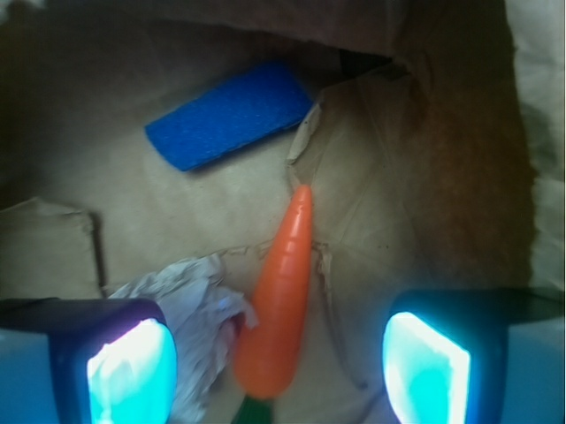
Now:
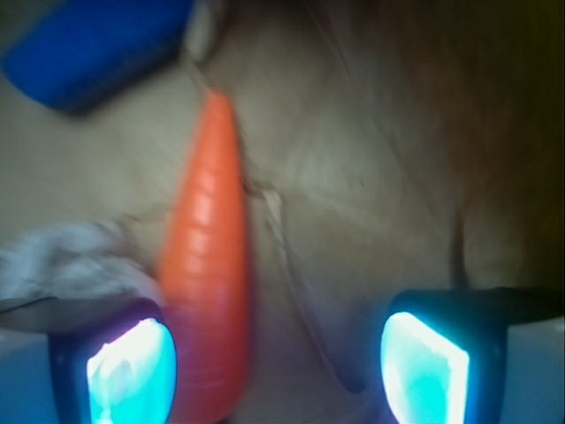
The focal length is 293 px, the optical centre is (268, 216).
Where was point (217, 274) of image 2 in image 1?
[289, 306]
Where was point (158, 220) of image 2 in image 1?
[243, 256]
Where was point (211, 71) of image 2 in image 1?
[299, 163]
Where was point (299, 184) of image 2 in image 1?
[344, 244]
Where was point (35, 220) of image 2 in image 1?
[154, 245]
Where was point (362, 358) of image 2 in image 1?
[368, 367]
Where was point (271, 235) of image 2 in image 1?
[320, 277]
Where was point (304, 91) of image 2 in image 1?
[357, 177]
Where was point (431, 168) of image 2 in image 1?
[437, 245]
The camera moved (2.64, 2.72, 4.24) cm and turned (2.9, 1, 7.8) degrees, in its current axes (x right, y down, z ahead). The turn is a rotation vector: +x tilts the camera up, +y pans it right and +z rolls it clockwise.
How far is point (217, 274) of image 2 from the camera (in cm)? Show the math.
In image 1: (289, 306)
Lens distortion: small
With the camera's turn undone = (289, 306) rotated by (-2.9, -1, -7.8) degrees = (297, 319)
Parallax in x = 297 − 217 = 80 px
Pixels from centre = 297 − 268 = 29 px
Depth = (focal length × move right − pixels from centre × move ahead) / parallax = (293 × 2.64 − 29 × 4.24) / 80 = (773.52 − 122.96) / 80 = 650.56 / 80 = 8.1 cm
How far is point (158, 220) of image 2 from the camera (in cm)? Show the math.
In image 1: (243, 256)
Lens distortion: small
With the camera's turn undone = (243, 256) rotated by (-2.9, -1, -7.8) degrees = (244, 275)
Parallax in x = 244 − 158 = 86 px
Pixels from centre = 244 − 268 = -24 px
Depth = (focal length × move right − pixels from centre × move ahead) / parallax = (293 × 2.64 − (-24) × 4.24) / 86 = (773.52 − (-101.76)) / 86 = 875.28 / 86 = 10.2 cm
